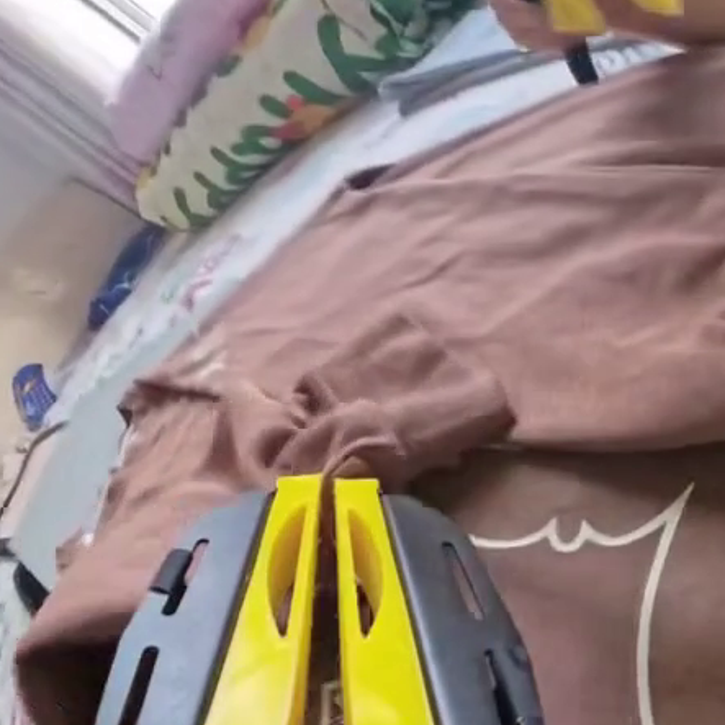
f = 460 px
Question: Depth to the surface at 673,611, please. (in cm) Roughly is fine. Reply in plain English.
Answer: The distance from the camera to the surface at 673,611 is 17cm.

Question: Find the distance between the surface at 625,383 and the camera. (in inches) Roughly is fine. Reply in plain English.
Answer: From the viewpoint of this photo, the surface at 625,383 is 10in away.

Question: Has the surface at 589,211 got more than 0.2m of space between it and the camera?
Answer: Yes

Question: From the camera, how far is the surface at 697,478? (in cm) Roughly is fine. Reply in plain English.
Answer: In camera coordinates, the surface at 697,478 has a depth of 21cm.

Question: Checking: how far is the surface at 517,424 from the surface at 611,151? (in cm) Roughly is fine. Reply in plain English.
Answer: As the crow flies, the surface at 517,424 to the surface at 611,151 is 33cm.

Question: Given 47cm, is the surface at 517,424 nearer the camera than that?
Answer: Yes

